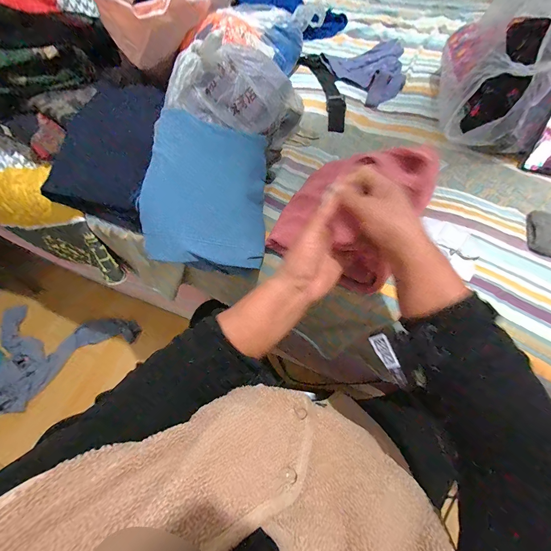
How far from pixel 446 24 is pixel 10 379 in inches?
88.79

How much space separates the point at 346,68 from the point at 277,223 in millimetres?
641

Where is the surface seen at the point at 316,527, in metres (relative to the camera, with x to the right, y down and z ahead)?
(0.030, 0.185, 0.210)

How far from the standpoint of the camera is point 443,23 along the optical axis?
3.165 feet

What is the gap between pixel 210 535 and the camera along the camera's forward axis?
185 mm

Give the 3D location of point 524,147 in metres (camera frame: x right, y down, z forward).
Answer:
(0.501, -0.257, 0.577)

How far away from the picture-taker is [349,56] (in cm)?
85.2

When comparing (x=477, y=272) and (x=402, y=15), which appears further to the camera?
(x=402, y=15)

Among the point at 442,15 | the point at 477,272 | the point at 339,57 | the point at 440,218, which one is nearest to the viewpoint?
the point at 477,272

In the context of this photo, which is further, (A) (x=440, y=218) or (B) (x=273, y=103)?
(B) (x=273, y=103)

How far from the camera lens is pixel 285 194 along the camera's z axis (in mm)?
575

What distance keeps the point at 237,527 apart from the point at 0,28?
3.616 feet

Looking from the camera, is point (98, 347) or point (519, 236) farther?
point (98, 347)

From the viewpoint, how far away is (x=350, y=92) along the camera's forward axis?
30.08 inches

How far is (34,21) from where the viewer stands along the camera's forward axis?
714mm

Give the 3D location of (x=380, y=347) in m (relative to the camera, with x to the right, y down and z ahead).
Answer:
(0.123, 0.084, 0.336)

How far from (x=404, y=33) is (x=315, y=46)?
0.322m

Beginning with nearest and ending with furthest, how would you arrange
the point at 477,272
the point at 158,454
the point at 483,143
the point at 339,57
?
the point at 158,454
the point at 477,272
the point at 483,143
the point at 339,57

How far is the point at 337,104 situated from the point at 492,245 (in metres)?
0.498

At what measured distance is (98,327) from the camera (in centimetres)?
137.5

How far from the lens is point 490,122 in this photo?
53.1 centimetres

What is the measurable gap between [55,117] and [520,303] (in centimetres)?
93.3

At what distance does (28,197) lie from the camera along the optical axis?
25.86 inches
